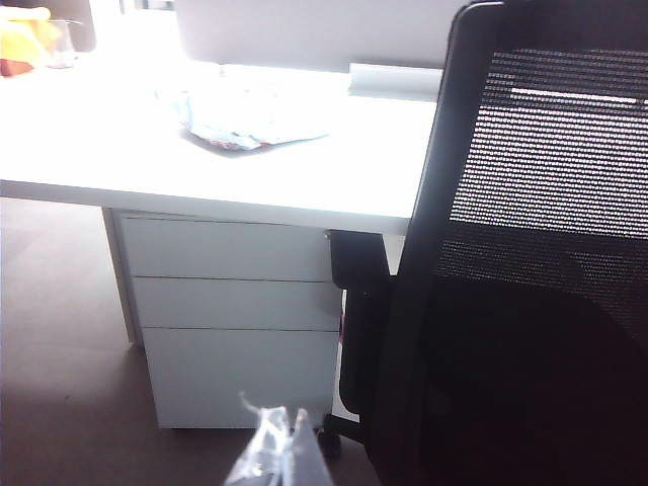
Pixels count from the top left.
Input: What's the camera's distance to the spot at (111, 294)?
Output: about 158 cm
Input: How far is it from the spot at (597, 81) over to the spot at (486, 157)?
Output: about 10 cm
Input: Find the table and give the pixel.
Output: (204, 163)
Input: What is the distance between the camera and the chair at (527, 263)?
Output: about 47 cm
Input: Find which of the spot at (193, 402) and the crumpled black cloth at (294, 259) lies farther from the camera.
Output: No crumpled black cloth in view, so I can't say.
